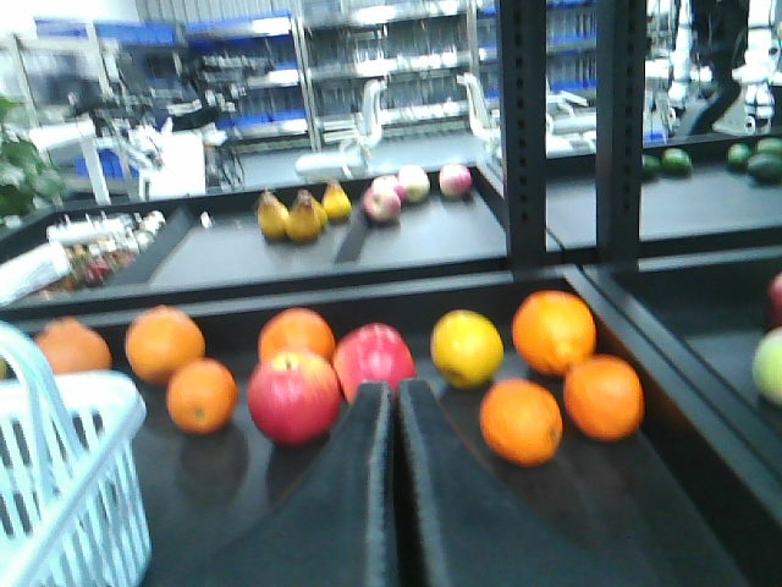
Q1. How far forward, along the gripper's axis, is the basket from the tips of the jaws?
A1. approx. 19.2 centimetres

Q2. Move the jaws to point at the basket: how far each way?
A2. 18.9 centimetres left, 19.0 centimetres down

